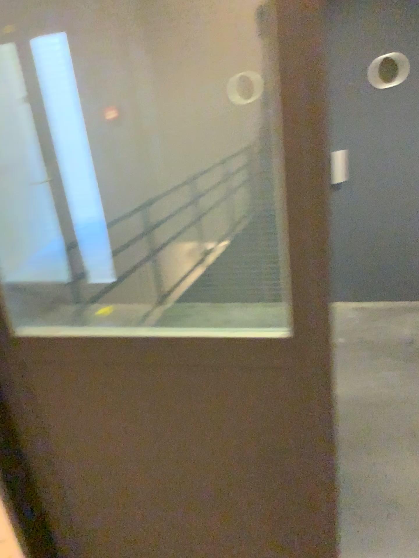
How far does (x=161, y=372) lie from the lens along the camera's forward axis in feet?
3.77

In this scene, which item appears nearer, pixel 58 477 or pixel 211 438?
pixel 211 438

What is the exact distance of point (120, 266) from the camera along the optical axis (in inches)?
42.1

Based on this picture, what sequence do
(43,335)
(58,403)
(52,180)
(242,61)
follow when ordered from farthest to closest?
(58,403) > (43,335) > (52,180) > (242,61)

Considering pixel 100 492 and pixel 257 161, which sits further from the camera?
pixel 100 492

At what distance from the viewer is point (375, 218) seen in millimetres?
3197

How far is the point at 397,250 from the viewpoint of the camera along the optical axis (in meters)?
3.25

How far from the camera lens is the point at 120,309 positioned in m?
1.13

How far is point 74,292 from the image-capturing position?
43.9 inches

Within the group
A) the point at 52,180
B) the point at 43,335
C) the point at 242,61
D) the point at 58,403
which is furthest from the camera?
the point at 58,403

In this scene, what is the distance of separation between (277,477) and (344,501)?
82 centimetres

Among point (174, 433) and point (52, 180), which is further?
point (174, 433)

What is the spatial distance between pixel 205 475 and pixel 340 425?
4.23 feet

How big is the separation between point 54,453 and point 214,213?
0.85m

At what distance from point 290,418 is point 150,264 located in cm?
50

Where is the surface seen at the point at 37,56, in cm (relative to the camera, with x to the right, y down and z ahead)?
(-34, -42, 91)

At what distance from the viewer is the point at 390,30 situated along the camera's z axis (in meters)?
2.76

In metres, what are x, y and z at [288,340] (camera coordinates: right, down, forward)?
(0.18, 0.15, 1.04)

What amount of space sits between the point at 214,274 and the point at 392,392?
1766 mm

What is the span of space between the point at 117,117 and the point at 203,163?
7.7 inches

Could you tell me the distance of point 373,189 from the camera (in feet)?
10.2

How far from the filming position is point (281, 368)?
108 centimetres

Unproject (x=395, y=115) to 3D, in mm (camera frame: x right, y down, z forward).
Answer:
(1187, -1003, 2965)
